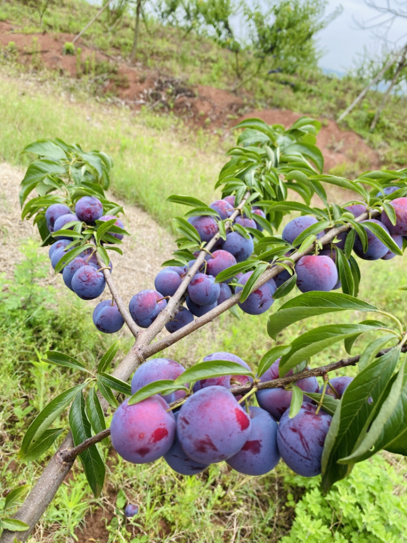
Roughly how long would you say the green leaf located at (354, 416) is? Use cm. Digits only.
9.7

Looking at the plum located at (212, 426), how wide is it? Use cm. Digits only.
4.9

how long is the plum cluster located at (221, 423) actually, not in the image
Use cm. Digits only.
14.0

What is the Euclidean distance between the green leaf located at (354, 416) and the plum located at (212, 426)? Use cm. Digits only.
8.7

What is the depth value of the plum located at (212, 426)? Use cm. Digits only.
26.2

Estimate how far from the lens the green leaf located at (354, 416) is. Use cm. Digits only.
26.4

